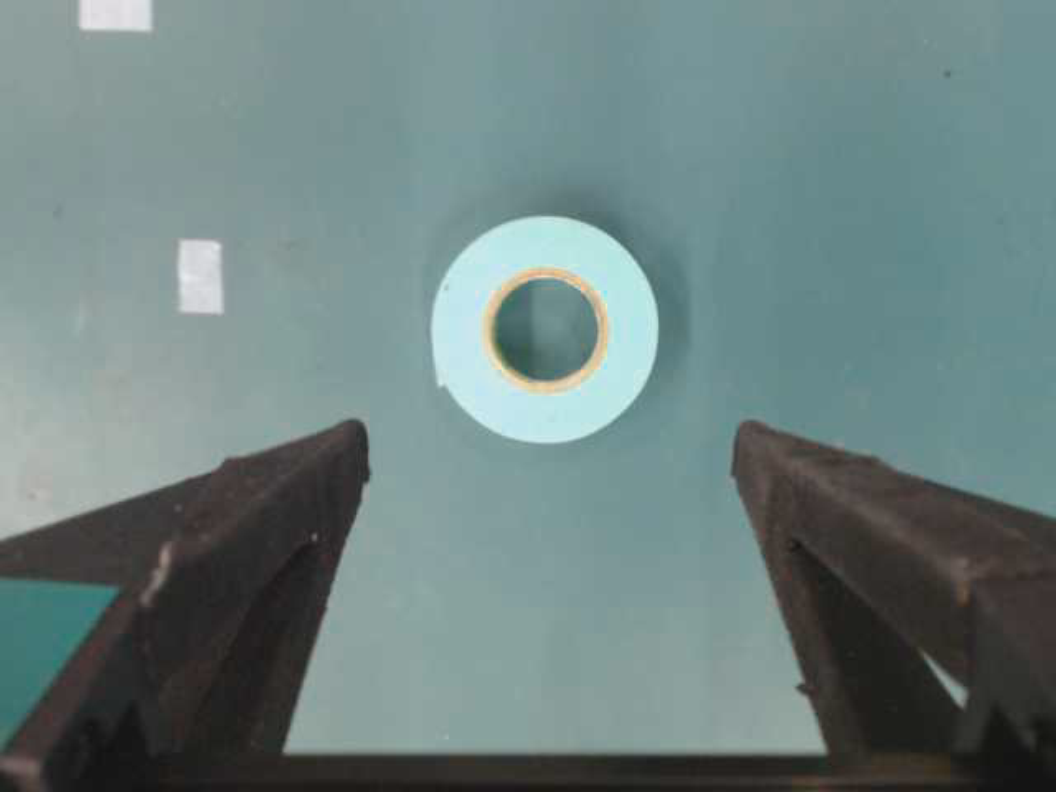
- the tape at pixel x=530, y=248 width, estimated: 5.3 centimeters
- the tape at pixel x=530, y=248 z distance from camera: 25.1 centimeters
